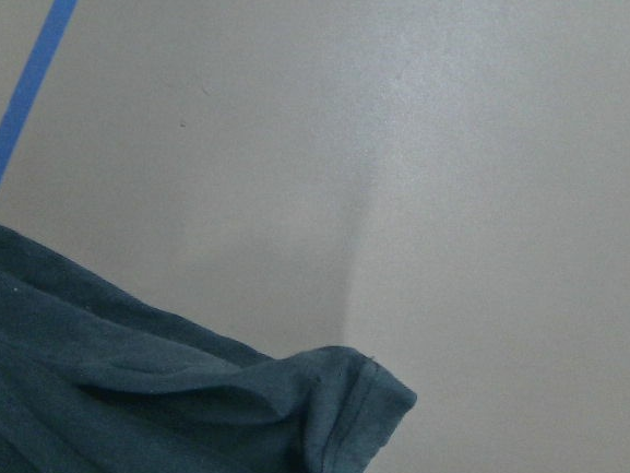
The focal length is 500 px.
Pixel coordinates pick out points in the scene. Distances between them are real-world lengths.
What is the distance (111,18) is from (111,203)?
9.4 cm

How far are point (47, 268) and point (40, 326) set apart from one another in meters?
0.026

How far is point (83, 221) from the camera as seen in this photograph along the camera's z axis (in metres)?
0.240

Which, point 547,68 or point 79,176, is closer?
point 79,176

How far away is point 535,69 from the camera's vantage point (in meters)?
0.301

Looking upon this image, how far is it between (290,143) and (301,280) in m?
0.072

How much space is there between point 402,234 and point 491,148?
0.075m

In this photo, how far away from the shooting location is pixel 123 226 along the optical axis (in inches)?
9.60

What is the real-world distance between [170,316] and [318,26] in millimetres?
171

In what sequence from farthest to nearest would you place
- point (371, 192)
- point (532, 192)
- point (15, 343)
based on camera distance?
point (532, 192) → point (371, 192) → point (15, 343)

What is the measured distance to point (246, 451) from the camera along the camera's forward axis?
23.4 cm

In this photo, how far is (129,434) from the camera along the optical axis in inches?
8.83

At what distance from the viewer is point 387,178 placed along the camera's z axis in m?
0.276

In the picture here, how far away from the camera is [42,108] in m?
0.240

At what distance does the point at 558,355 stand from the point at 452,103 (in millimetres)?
156

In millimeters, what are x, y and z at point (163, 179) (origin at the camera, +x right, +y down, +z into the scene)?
(-75, -28, 250)

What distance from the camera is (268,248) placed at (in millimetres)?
258

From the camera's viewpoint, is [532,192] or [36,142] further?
[532,192]

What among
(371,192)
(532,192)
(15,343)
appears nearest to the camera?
(15,343)

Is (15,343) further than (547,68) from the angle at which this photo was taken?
No

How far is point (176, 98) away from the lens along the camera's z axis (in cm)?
25.5

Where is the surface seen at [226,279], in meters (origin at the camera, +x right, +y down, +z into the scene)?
(-0.044, 0.021, 0.253)

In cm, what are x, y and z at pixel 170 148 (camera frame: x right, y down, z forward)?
(-7.2, -4.4, 25.2)
